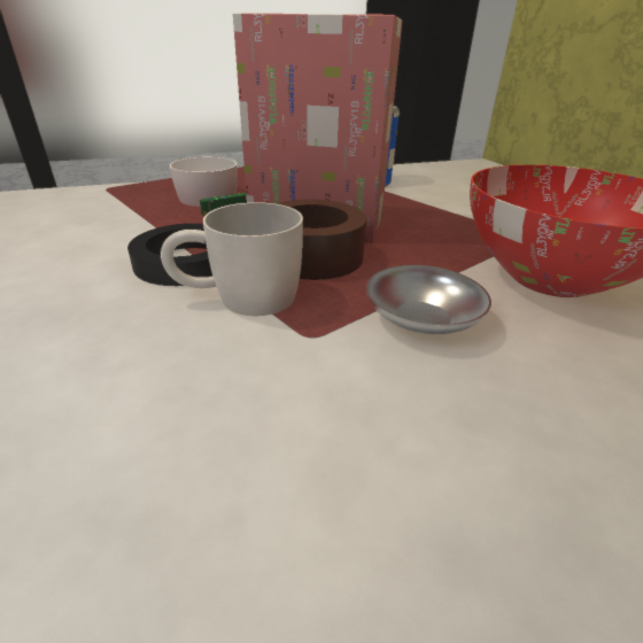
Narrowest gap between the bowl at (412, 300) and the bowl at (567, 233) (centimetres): 4
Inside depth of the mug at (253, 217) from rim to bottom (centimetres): 7
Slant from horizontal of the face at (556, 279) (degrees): 49
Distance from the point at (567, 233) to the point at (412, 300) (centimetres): 13
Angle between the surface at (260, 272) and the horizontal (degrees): 87
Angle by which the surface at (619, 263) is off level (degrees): 65
